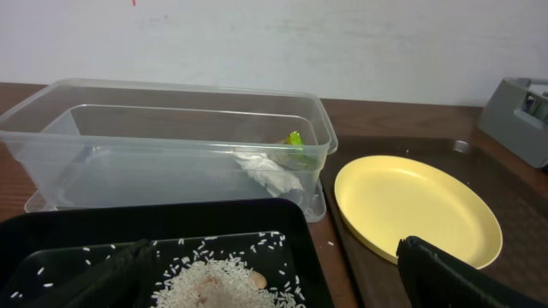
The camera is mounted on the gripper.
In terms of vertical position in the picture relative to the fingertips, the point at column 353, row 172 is further up.
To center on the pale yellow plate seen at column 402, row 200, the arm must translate right.
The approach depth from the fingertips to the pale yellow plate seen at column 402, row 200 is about 0.219 meters.
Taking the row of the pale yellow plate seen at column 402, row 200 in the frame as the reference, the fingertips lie below it.
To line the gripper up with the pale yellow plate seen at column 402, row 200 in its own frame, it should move 0.161 meters right and 0.135 meters down.
